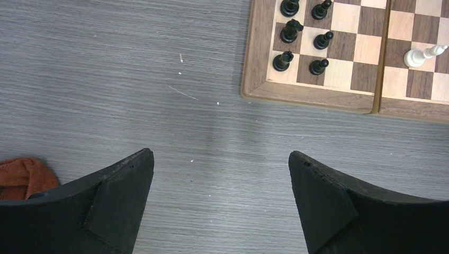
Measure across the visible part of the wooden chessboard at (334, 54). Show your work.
True size ≈ 17.2 cm
Edge pixels: (246, 52), (403, 57)
Apparent size = √((403 − 246)² + (57 − 52)²) = 157 px
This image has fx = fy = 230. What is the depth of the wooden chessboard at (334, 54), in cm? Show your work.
Depth = focal length × true size / apparent size = 230 × 17.2 / 157 = 25.2 cm
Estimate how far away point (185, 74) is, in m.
0.264
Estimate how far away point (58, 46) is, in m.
0.257
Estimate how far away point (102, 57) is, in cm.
25.9
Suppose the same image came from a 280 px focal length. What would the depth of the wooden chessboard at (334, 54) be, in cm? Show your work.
Depth = focal length × true size / apparent size = 280 × 17.2 / 157 = 30.7 cm
